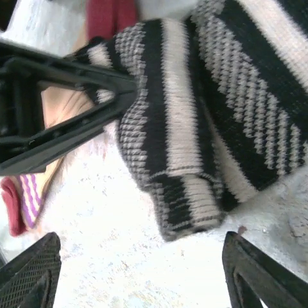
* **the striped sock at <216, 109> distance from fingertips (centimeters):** 6.9
